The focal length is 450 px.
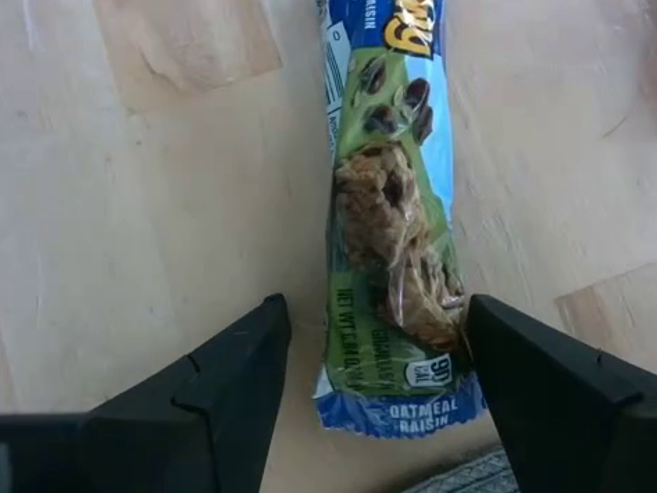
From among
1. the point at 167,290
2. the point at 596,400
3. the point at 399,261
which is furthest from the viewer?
the point at 167,290

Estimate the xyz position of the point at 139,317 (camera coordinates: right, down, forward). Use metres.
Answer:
(-0.046, 0.017, 0.111)

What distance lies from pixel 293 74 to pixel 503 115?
0.181 ft

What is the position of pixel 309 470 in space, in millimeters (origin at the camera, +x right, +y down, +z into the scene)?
(-4, 52, 105)

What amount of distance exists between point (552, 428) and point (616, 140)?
7.9 cm

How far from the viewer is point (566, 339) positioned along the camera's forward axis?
79mm

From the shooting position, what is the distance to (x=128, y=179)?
11.6cm

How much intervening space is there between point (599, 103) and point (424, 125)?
5.3cm

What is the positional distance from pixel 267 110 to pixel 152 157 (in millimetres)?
32

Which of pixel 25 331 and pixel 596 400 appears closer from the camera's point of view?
pixel 596 400

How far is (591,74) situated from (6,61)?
15.4 cm

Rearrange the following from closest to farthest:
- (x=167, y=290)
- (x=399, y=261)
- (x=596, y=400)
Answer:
(x=596, y=400), (x=399, y=261), (x=167, y=290)

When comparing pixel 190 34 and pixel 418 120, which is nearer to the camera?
pixel 418 120

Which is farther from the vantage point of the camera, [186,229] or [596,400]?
[186,229]

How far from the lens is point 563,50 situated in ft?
0.379

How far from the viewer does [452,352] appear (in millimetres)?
93

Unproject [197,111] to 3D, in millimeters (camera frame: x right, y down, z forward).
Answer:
(-33, -35, 117)

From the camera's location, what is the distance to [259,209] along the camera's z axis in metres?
0.113

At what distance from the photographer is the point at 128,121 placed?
118mm

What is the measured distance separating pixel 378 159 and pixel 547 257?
0.165ft

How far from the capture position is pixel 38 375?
110mm

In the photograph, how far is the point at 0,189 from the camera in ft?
0.383

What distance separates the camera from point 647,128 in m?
0.112
